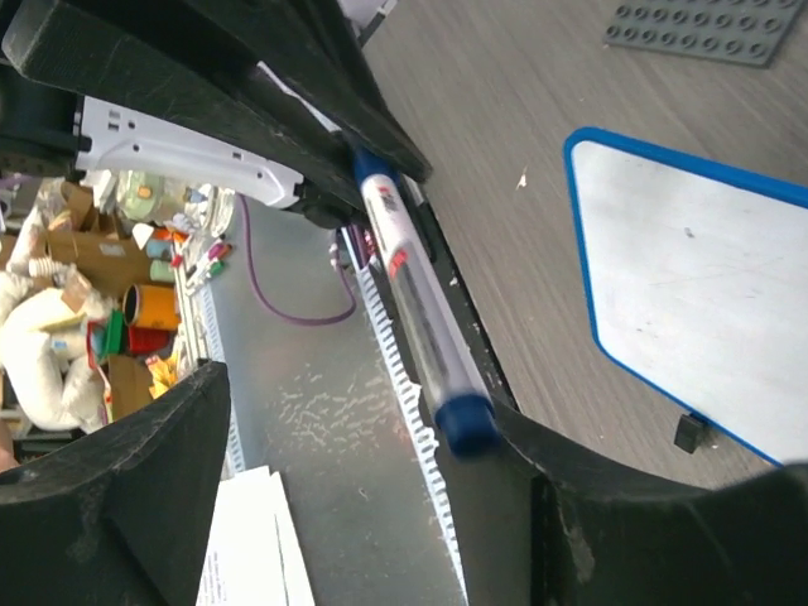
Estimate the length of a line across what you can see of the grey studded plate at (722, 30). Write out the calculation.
Actual size ≈ 12.6 cm
Edges: (605, 33), (787, 33)
Size in pixels = 787 - 605 = 182 px
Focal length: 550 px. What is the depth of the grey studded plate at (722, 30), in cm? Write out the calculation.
Depth = focal length × actual size / size in pixels = 550 × 12.6 / 182 = 38.1 cm
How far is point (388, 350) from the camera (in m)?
0.618
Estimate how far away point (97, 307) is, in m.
2.883
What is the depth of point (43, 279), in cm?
298.4
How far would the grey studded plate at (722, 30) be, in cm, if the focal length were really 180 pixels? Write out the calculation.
Depth = focal length × actual size / size in pixels = 180 × 12.6 / 182 = 12.5 cm
